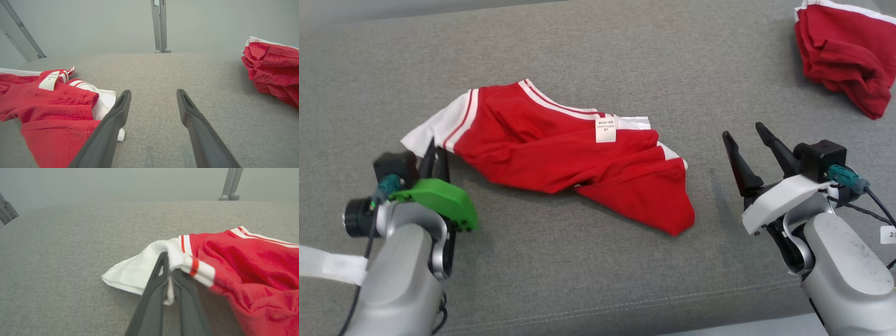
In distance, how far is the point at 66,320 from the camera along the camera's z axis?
156mm

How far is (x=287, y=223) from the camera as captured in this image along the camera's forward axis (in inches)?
9.24

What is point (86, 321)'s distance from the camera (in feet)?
0.501

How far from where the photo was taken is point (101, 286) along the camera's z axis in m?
0.178

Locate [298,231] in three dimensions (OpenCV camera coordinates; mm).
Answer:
(246, -34, 215)

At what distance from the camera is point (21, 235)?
0.273 metres

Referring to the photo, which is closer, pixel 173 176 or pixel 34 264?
pixel 34 264

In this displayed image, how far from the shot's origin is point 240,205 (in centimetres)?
29.2

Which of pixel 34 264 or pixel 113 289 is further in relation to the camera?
pixel 34 264

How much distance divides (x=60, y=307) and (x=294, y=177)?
2.790 feet

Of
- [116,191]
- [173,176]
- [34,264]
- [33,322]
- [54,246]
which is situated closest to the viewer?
[33,322]

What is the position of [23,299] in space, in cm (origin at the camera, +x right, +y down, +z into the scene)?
(-14.4, 5.5, 17.8)

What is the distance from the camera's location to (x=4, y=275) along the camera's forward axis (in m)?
0.208

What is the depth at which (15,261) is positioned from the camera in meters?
0.224

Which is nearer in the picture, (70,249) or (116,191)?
(70,249)

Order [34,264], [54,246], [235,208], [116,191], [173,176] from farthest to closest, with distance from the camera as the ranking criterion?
[116,191] → [173,176] → [235,208] → [54,246] → [34,264]

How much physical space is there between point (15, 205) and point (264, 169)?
106.0 centimetres

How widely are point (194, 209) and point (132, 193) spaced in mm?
390

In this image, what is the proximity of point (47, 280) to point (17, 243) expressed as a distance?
121 millimetres

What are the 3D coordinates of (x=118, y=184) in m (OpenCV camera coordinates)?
(-0.121, -0.264, 0.587)

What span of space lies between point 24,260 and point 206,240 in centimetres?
25.5

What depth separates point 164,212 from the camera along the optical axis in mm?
285

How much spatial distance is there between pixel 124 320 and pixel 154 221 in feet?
0.553
